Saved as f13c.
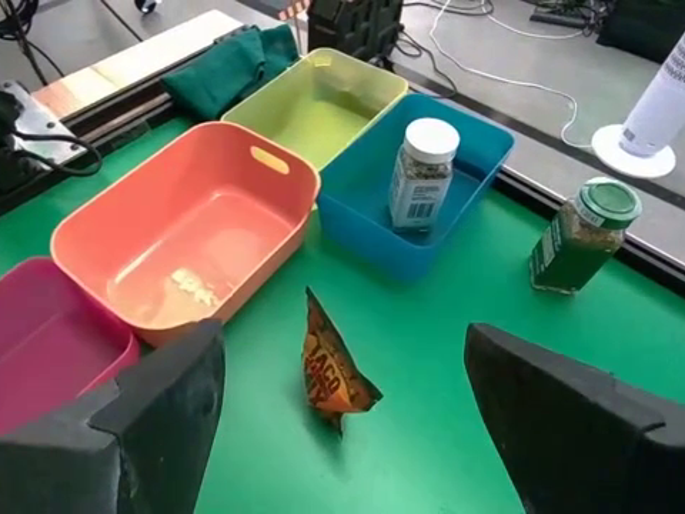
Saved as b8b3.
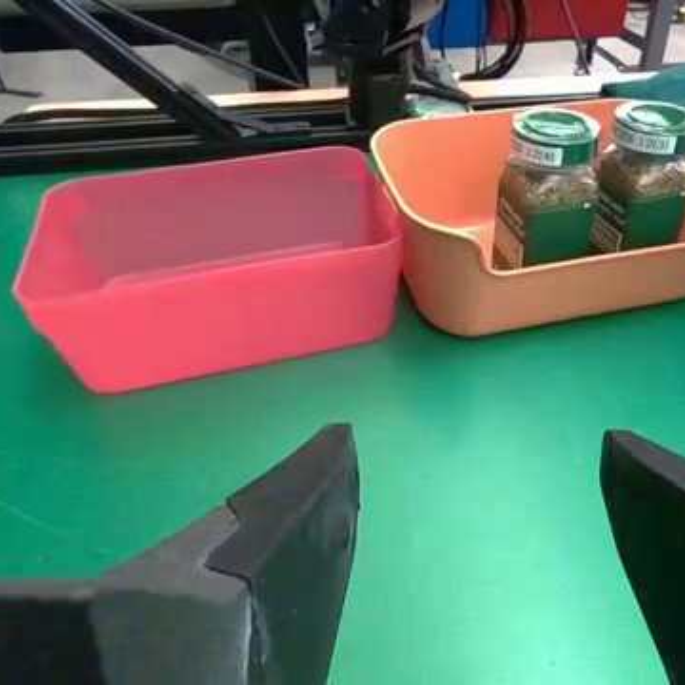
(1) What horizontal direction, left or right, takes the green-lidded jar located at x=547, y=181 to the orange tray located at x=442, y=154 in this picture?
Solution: Left.
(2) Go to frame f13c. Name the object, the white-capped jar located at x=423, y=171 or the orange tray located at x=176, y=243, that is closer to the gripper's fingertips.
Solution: The white-capped jar.
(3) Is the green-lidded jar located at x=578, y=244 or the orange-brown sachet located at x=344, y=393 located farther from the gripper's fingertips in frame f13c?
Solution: The green-lidded jar.
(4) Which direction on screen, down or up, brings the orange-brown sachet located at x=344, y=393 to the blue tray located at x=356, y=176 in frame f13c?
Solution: Up.
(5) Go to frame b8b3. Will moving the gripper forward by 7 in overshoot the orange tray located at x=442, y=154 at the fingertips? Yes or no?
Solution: No.
